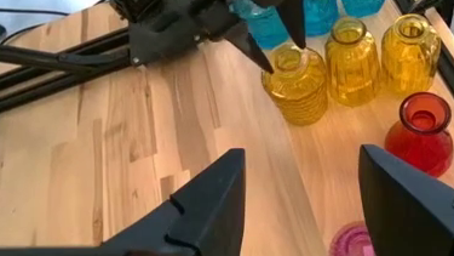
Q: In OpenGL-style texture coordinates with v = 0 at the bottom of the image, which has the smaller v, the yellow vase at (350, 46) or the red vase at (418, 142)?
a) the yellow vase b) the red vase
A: b)
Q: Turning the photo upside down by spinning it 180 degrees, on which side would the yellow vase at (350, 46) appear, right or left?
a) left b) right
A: a)
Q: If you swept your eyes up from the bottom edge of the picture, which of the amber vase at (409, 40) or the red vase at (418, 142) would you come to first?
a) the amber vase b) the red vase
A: b)
